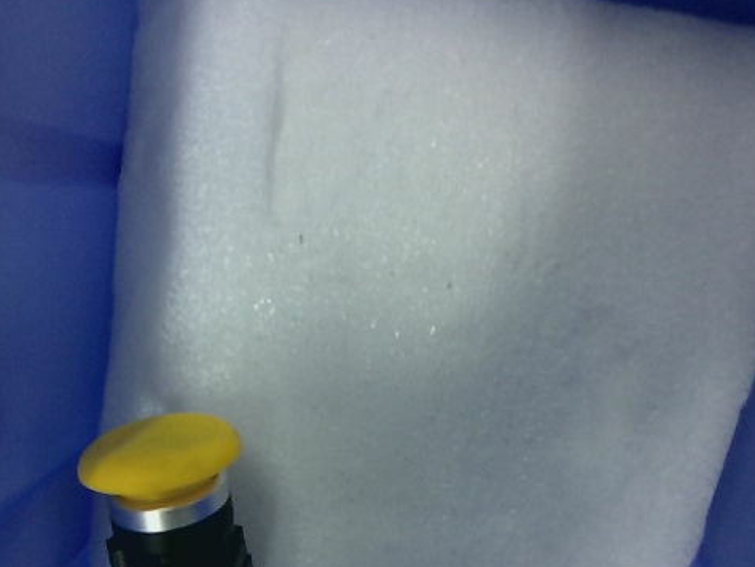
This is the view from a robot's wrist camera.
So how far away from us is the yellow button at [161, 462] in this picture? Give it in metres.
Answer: 0.17 m
